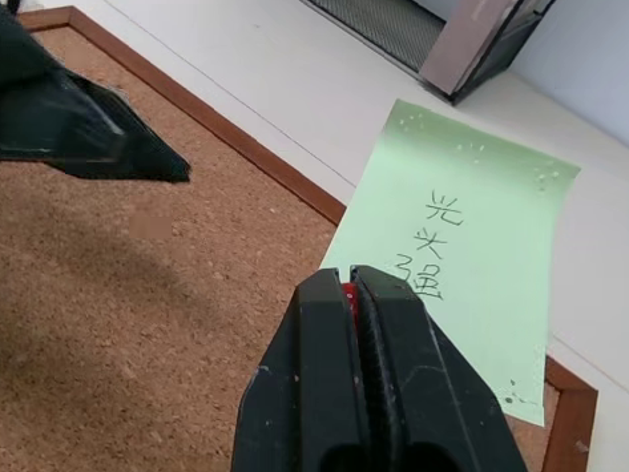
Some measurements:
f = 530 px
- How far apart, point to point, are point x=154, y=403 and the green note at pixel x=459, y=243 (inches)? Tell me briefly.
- Straight-line distance, point x=154, y=403 to the green note at pixel x=459, y=243: 4.6 inches.
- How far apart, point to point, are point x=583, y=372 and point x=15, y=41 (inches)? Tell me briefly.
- Straight-line distance, point x=583, y=372 to point x=15, y=41: 12.2 inches.
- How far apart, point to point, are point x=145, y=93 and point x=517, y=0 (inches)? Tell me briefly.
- Straight-line distance, point x=145, y=93 to point x=517, y=0: 12.3 inches.
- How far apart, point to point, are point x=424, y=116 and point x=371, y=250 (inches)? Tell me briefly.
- Straight-line distance, point x=424, y=116 to point x=371, y=250: 1.7 inches.
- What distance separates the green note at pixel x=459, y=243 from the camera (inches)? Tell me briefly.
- The green note at pixel x=459, y=243 appears at a camera distance of 5.1 inches.
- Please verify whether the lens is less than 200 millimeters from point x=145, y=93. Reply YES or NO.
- NO
